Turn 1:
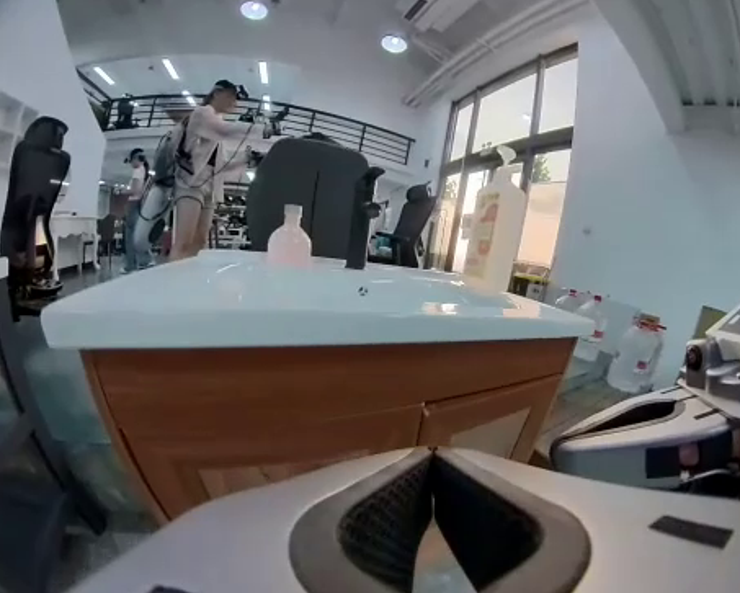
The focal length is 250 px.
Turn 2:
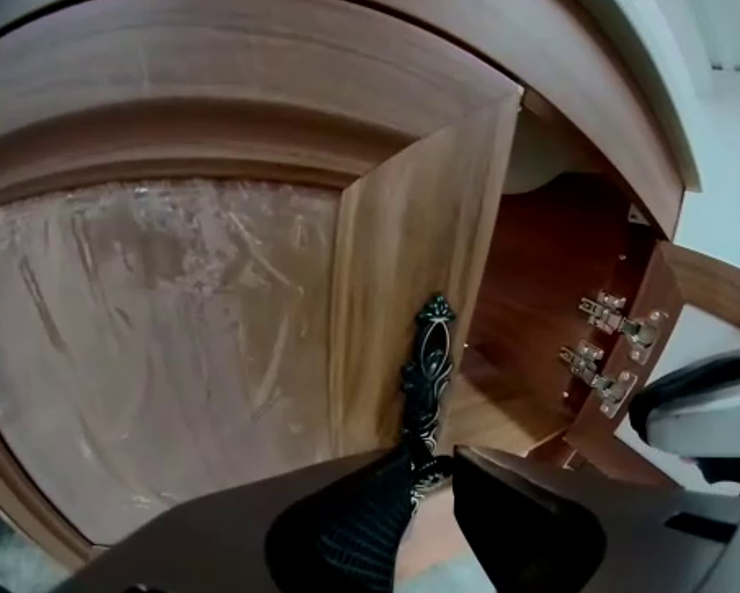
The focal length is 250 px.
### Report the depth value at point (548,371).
Depth: 29 cm.

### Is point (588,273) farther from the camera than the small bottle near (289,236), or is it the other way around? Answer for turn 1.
Farther: point (588,273)

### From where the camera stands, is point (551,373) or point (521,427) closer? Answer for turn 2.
Point (521,427), it seems.

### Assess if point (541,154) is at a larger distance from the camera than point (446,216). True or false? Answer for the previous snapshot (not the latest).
False

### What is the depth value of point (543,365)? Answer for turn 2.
Around 30 cm.

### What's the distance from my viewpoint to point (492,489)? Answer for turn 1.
6 cm.

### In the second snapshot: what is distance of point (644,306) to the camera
Maybe 16 cm.

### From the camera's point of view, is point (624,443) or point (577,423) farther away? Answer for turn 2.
My answer is point (577,423).

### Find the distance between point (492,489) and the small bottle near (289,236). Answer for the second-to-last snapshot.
Roughly 46 cm in a straight line.

